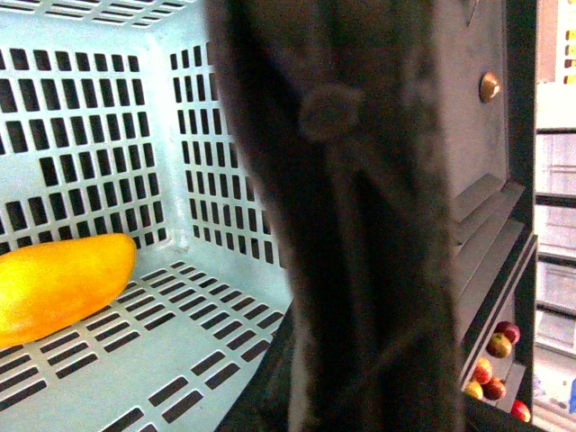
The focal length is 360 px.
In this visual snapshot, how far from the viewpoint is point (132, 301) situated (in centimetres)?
28.8

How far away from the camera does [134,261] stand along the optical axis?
0.294 metres

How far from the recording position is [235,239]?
315 mm

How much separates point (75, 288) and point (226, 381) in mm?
125

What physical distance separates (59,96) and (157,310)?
17.4 centimetres

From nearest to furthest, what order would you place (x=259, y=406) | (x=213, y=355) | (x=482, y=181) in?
(x=259, y=406), (x=213, y=355), (x=482, y=181)

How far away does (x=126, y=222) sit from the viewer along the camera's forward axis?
1.015ft

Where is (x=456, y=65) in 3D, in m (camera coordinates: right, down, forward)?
(0.388, -0.357, 0.815)

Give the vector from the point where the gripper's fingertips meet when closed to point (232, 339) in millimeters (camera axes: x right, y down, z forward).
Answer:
(-47, 62, 150)

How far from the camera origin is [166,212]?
33.6cm

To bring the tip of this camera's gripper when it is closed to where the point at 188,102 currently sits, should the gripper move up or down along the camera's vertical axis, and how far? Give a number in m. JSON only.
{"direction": "up", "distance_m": 0.119}

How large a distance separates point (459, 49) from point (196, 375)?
89.1cm

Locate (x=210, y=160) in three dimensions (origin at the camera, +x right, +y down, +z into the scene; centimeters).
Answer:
(-6.5, -5.1, 30.2)

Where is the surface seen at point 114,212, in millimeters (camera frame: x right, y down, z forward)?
(-145, -7, 301)

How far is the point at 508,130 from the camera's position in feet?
3.799

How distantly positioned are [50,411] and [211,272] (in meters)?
0.151

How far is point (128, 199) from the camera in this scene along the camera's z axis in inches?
12.26

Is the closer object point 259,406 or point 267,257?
point 259,406

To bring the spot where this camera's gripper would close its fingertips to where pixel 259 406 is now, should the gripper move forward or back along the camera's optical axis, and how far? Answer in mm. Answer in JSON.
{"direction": "back", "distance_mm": 43}

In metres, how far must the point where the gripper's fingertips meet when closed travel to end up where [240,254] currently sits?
0.219

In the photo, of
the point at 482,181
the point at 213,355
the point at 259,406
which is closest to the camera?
the point at 259,406

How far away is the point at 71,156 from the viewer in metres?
0.269

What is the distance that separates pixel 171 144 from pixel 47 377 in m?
0.198

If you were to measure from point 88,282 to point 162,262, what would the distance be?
0.083 meters

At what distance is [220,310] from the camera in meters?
0.278

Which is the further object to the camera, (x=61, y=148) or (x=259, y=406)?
(x=61, y=148)

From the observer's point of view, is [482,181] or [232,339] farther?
[482,181]
